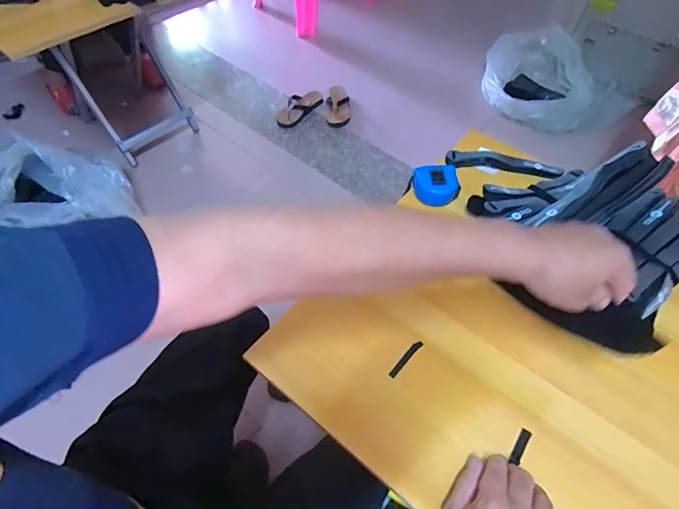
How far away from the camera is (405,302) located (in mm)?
539

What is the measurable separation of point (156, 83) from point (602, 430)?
6.070 ft

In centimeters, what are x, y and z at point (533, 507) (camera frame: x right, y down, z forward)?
(17.3, 22.5, 36.0)

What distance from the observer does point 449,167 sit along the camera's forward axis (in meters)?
0.658

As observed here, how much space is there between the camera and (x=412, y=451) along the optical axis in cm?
45.1

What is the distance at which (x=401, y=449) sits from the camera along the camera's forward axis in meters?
0.453

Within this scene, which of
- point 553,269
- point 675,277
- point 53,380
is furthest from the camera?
point 675,277

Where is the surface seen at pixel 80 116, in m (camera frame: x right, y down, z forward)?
(-0.944, -0.501, 1.468)

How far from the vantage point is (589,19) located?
1.625 metres

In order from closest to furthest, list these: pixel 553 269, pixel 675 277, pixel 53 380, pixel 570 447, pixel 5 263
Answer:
1. pixel 5 263
2. pixel 53 380
3. pixel 553 269
4. pixel 570 447
5. pixel 675 277

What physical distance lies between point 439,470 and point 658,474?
23.3 cm

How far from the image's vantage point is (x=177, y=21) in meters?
2.267

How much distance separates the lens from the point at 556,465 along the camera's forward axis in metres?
0.437

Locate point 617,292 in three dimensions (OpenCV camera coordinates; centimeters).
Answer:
(25.5, 3.4, 37.1)

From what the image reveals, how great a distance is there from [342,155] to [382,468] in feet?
3.924

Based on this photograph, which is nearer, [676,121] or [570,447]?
[570,447]

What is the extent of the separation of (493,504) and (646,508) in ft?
0.627

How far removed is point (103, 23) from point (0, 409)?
43.83 inches

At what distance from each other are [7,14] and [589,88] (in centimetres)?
199.7

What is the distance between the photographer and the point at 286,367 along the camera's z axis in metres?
0.494

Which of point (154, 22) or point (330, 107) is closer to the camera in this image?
point (330, 107)

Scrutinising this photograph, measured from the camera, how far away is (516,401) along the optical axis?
48.0 cm
